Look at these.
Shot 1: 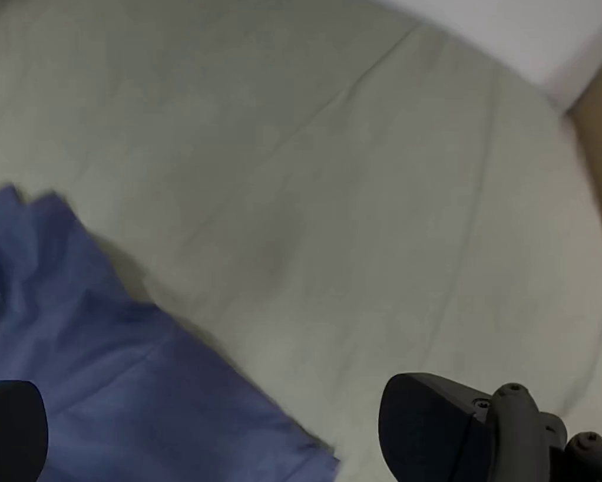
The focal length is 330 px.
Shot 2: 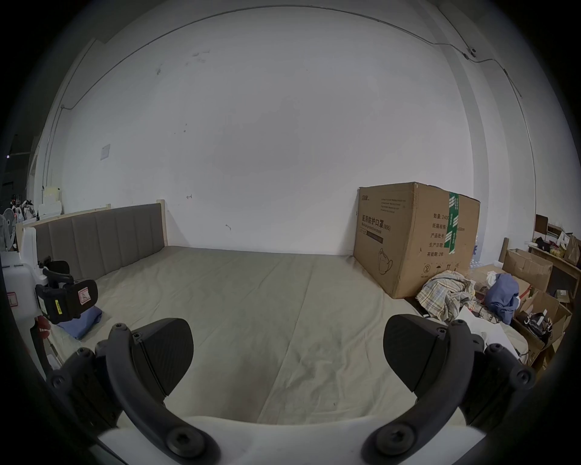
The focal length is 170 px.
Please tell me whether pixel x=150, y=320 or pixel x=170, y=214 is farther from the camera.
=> pixel x=170, y=214
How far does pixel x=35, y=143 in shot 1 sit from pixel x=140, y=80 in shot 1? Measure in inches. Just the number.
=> 5.4
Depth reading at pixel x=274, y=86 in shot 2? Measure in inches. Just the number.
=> 37.7
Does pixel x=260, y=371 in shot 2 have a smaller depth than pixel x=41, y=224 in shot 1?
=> No.
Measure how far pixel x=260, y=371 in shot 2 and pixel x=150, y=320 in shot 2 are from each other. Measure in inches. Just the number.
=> 15.5
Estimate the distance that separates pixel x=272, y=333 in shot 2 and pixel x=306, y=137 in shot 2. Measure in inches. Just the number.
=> 44.2
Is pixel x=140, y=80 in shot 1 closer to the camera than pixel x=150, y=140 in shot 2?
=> Yes.
